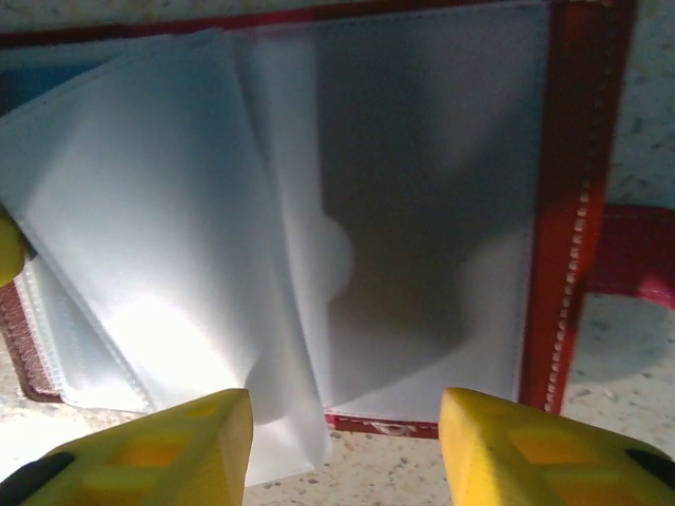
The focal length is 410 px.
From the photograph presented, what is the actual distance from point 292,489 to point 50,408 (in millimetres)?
90

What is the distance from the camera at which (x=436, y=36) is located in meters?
0.083

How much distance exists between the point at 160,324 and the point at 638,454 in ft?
0.340

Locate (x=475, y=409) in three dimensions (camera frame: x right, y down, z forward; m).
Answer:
(0.026, 0.029, 0.077)

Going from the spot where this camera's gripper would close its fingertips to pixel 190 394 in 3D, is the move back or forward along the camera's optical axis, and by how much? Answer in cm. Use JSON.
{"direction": "forward", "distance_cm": 2.4}

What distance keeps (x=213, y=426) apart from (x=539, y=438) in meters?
0.056

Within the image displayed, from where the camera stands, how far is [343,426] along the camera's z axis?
126mm

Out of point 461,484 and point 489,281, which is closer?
point 461,484

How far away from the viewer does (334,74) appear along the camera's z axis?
0.089m

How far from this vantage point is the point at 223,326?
105 millimetres

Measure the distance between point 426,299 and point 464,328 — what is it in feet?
0.043

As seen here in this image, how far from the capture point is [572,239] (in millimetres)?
94

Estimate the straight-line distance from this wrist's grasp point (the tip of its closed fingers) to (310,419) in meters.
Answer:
0.028

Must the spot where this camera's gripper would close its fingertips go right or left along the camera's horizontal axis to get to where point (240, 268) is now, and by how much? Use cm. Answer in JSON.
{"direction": "left", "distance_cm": 2.5}

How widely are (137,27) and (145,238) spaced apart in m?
0.047

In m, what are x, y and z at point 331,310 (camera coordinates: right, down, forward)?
(-0.002, 0.014, 0.112)

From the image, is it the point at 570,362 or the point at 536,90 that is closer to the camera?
the point at 536,90

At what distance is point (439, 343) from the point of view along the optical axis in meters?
0.111

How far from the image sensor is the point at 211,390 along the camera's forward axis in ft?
0.373

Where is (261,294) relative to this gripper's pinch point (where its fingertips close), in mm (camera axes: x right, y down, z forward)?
(-20, -25, 8)

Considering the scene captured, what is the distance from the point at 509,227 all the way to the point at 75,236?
0.345 feet

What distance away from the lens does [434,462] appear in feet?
0.418

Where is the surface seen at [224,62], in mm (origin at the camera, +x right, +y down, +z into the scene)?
(-24, -41, 87)

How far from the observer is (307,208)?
0.101 metres
